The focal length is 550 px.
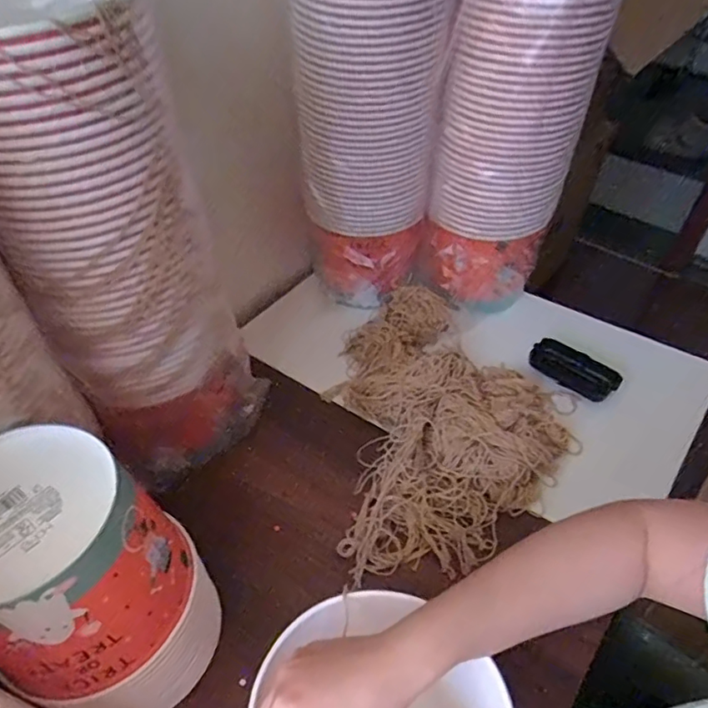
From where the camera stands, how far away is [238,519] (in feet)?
1.869

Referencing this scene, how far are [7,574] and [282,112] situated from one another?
0.559 metres

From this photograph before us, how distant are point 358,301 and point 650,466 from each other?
0.449m

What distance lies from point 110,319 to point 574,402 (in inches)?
21.30

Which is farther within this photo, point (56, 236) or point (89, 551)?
point (56, 236)

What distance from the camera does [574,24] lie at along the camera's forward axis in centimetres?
57.7

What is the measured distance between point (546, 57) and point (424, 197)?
18.7 cm

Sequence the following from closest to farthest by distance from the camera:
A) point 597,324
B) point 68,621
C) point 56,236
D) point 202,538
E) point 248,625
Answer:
point 68,621, point 56,236, point 248,625, point 202,538, point 597,324

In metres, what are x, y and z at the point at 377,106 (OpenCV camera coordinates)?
(0.025, -0.268, 0.643)

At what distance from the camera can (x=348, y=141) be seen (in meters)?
0.681

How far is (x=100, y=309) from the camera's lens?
43.7cm

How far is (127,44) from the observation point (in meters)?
0.357

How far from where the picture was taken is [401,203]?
2.372 ft

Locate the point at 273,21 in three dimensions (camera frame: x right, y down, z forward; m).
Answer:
(-0.083, -0.332, 0.600)

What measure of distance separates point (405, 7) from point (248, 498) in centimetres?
51.6

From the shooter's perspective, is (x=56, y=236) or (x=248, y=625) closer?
(x=56, y=236)

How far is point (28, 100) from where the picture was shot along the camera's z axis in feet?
1.100

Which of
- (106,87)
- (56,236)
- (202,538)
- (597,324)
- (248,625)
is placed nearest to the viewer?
(106,87)

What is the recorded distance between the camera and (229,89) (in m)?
0.690

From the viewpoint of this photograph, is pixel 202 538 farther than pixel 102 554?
Yes

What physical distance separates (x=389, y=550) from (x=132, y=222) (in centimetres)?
37.3

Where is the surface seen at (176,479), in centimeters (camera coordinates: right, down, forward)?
(-19.1, 13.7, 57.3)

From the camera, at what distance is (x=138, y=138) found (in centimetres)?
38.2
